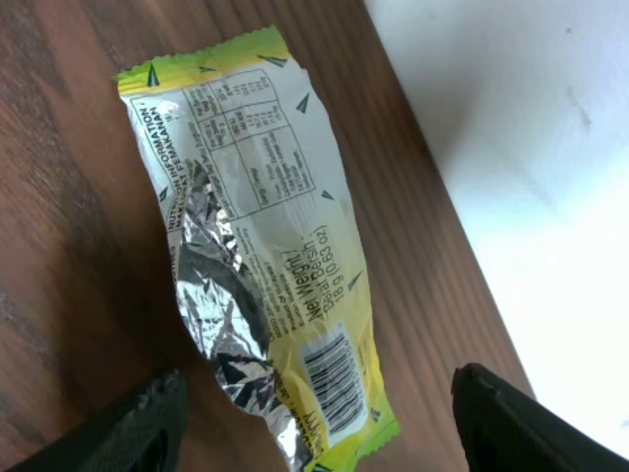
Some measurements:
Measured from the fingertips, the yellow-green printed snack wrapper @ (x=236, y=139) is 6 cm away.
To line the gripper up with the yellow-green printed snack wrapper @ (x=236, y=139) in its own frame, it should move 2 cm left and 5 cm up.
